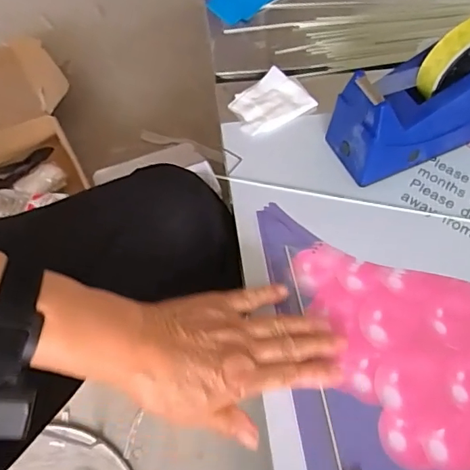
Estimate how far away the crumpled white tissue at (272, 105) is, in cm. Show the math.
Edges: (242, 130), (301, 84)
Real span: about 7.9 cm
Apparent span = sqrt((301 - 242)^2 + (130 - 84)^2) = 75 px
Focal length: about 490 px
Depth = focal length * real span / apparent span = 490 * 7.9 / 75 = 51.6 cm
